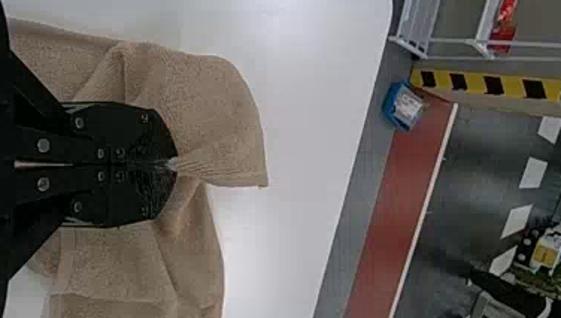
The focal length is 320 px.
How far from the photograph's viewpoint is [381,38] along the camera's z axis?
1.621 feet

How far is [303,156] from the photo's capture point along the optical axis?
45.4cm

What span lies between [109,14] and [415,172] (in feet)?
8.584

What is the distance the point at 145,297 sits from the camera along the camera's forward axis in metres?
0.304

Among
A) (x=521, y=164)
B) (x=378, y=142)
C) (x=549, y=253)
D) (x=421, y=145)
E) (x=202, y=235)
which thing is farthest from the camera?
(x=549, y=253)

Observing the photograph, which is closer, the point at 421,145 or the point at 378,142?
the point at 378,142

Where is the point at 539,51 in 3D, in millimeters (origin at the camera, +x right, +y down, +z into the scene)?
(1300, -540, 1596)

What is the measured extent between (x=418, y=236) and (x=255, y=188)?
2977 mm

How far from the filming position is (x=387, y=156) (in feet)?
7.220

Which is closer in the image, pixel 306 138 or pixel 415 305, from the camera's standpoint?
pixel 306 138

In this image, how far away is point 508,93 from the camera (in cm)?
174.1

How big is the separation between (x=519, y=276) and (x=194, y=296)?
8.879 metres

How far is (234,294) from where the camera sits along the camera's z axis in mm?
439

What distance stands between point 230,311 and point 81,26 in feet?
1.235

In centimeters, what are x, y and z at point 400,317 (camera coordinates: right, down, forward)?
(124.3, 163.8, 327.6)

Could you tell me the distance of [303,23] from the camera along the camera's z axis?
0.391 meters

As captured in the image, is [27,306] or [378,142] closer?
[27,306]

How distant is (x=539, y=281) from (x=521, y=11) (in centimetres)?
757.5

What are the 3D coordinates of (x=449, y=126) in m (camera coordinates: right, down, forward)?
(1.479, -0.287, 2.793)

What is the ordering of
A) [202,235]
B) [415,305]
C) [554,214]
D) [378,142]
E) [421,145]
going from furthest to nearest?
[554,214] → [415,305] → [421,145] → [378,142] → [202,235]

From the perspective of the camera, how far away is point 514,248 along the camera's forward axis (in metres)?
6.871

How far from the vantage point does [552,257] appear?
6746mm

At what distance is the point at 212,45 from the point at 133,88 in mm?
95
